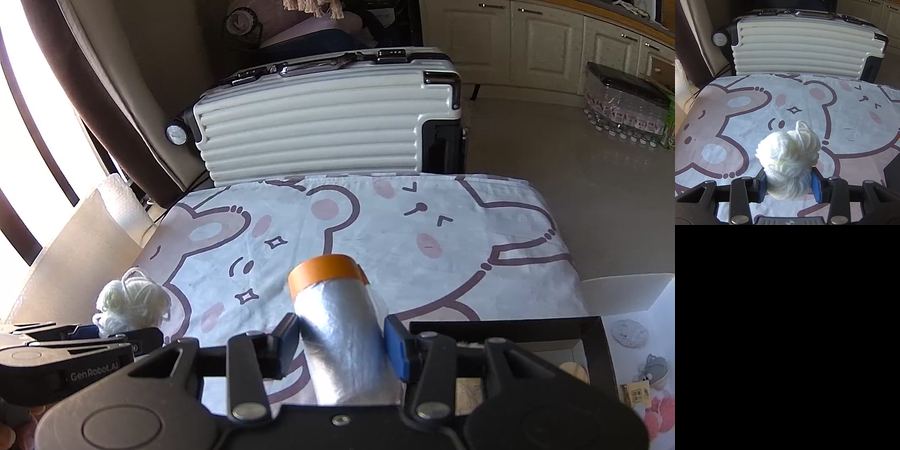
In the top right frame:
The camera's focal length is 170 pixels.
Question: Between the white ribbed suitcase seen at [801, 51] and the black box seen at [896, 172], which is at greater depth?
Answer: the white ribbed suitcase

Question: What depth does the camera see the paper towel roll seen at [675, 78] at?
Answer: around 402 millimeters

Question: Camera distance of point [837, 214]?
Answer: around 59 millimeters

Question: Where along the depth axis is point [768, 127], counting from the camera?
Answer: around 382 millimeters

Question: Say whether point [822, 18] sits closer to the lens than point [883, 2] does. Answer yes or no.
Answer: yes

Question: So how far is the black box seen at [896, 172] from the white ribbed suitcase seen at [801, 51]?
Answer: around 401 millimeters

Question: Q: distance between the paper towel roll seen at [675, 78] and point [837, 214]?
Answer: around 509 millimeters

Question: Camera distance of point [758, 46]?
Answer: around 467 millimeters

